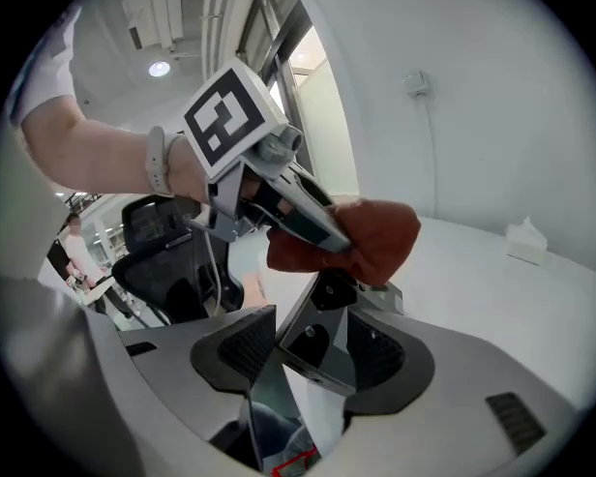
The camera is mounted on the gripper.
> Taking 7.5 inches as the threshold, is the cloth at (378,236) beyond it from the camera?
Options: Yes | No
No
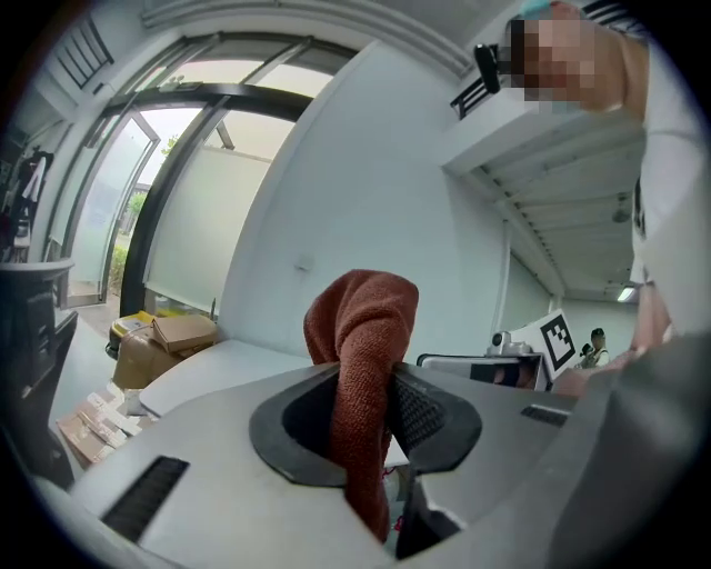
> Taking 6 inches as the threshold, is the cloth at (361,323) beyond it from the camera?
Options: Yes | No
No
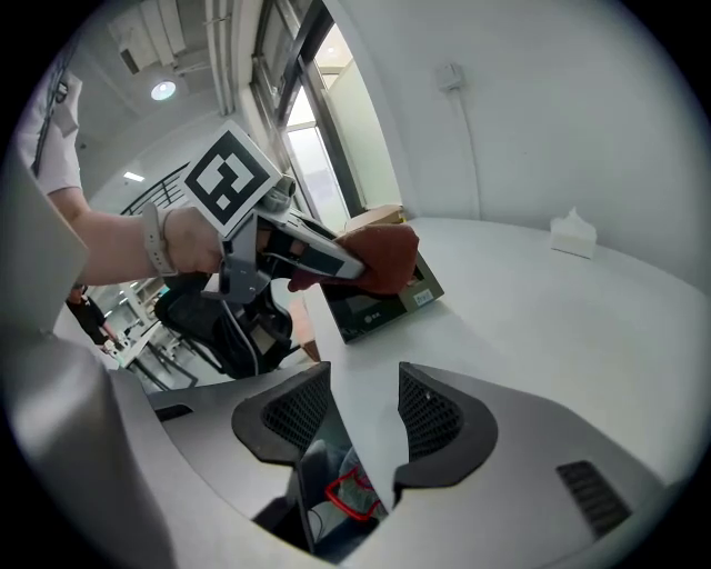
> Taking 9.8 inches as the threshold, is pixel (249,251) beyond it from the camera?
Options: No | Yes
No
